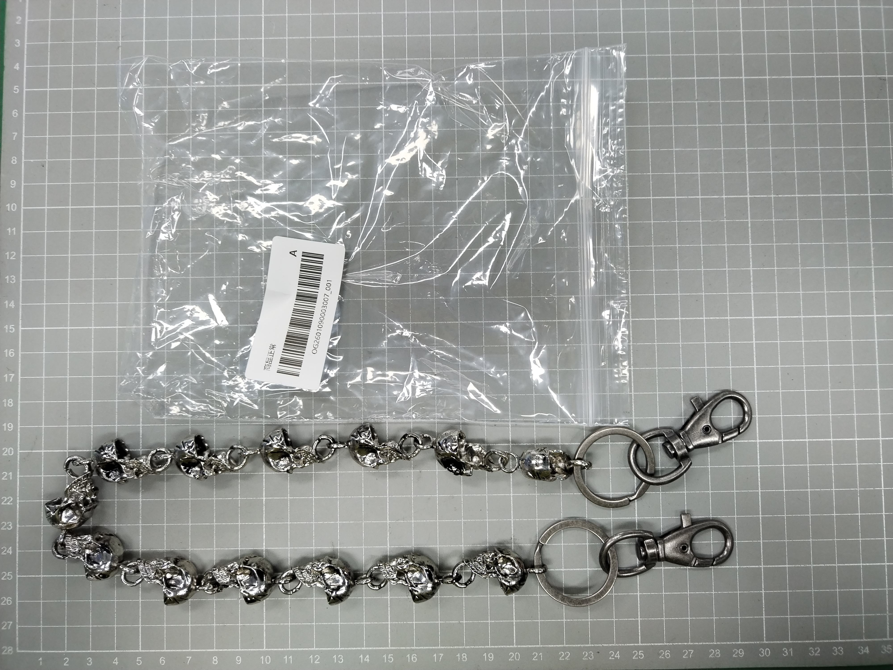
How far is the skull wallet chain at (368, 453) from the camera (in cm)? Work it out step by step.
Edge pixels: (66, 488), (745, 430)
Physical size ≈ 26.9 cm
Apparent size = √((745 − 66)² + (488 − 430)²) = 681 px
Focal length ≈ 670 px
Depth = focal length × physical size / apparent size = 670 × 26.9 / 681 = 26.5 cm
